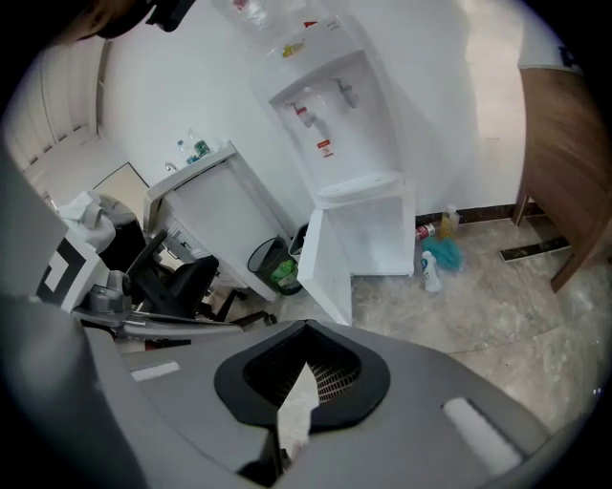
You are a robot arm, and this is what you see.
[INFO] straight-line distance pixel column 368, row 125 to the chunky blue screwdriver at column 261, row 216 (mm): No chunky blue screwdriver in view.
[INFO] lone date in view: No.
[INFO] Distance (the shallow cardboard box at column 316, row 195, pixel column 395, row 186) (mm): Shallow cardboard box not visible.
